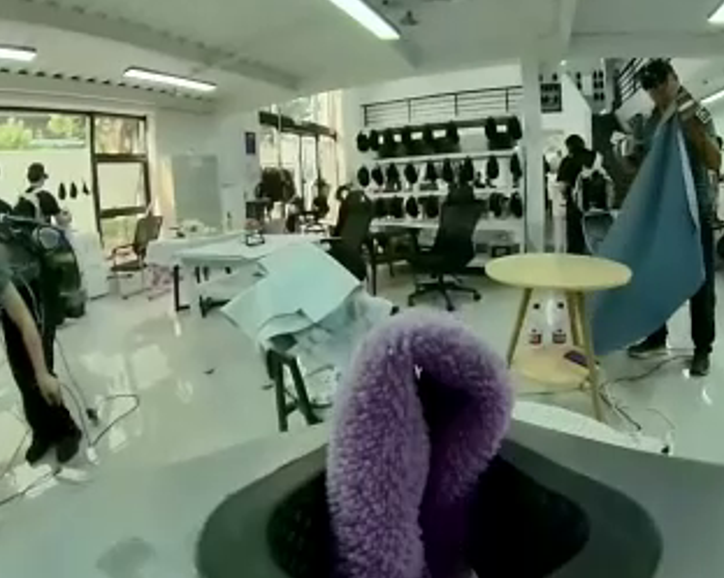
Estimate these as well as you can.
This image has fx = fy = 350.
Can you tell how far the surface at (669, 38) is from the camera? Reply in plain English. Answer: 2.44 metres from the camera.
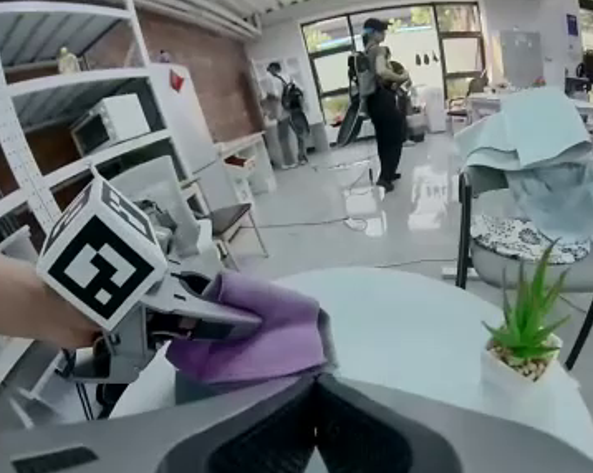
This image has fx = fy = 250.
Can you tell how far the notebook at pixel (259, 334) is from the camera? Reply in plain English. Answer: 0.23 metres from the camera.
